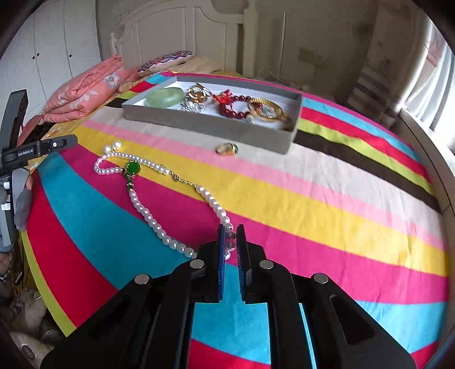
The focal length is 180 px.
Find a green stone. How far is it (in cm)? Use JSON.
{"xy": [227, 148], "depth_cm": 20.6}
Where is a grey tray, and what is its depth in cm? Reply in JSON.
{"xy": [210, 125], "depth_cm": 21.2}
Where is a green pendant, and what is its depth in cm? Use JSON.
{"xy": [132, 168], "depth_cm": 18.1}
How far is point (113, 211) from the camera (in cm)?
14.9
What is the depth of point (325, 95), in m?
0.798
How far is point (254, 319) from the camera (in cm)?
9.5
